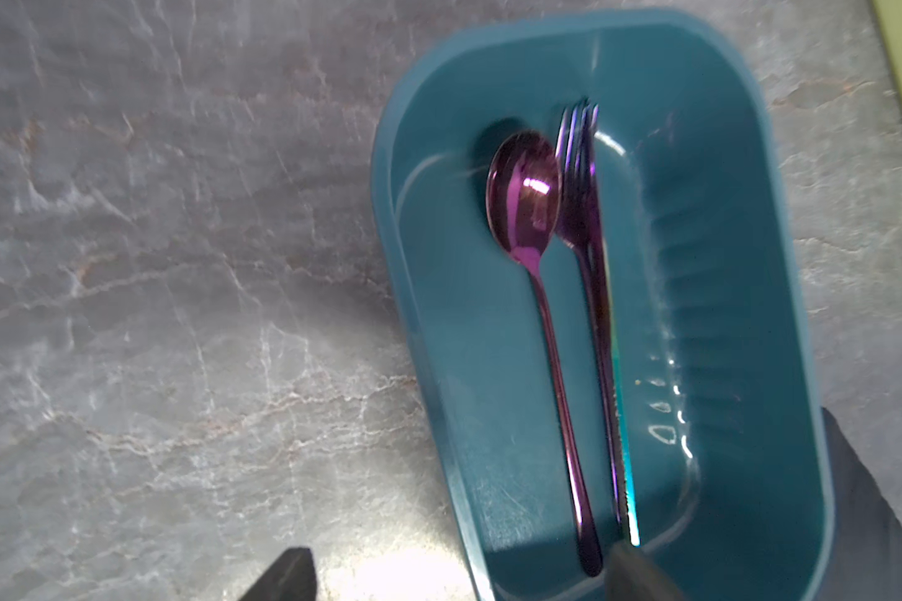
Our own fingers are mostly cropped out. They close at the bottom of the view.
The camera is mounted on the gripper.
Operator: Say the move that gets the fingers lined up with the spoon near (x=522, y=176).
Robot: right: 1.3 inches, then up: 2.5 inches
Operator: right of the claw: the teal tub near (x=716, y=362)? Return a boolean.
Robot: true
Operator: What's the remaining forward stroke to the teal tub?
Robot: about 5.0 inches
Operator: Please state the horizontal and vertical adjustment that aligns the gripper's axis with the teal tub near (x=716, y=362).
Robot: right: 5.5 inches, then down: 0.9 inches
